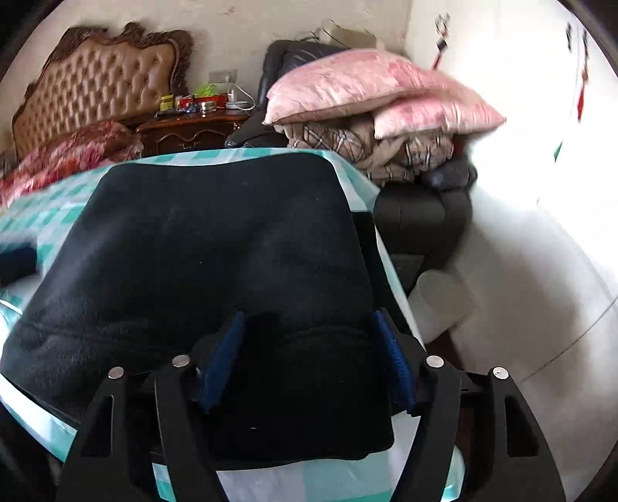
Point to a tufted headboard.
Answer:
(96, 81)

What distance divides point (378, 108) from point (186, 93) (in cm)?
118.0

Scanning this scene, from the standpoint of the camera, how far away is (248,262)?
151 millimetres

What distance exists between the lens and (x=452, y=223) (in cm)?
72.6

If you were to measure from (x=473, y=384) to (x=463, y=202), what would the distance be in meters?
0.855

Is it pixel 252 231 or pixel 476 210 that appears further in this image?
pixel 476 210

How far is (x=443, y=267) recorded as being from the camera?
0.880m

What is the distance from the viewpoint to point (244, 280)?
0.142 meters

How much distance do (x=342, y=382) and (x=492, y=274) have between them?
2.803 feet

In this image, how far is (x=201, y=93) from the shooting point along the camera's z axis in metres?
1.007

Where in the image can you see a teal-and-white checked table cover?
(50, 208)

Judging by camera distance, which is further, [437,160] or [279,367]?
[437,160]

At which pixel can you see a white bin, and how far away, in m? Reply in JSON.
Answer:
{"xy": [440, 301], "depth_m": 0.795}

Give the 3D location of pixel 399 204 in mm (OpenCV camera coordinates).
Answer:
(272, -157, 687)

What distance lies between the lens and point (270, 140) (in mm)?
622

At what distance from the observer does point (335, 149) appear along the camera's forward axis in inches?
25.59

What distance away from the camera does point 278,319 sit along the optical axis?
12.0cm

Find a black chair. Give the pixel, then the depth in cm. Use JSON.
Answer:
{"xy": [421, 212], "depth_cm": 70.0}

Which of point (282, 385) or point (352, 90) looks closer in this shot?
point (282, 385)

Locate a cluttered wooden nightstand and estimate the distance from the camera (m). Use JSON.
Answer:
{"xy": [189, 131], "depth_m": 0.887}

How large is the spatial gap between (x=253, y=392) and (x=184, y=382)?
0.129 feet

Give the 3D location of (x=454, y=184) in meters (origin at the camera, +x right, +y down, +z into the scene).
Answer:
(0.503, -0.249, 0.699)

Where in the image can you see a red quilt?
[65, 154]
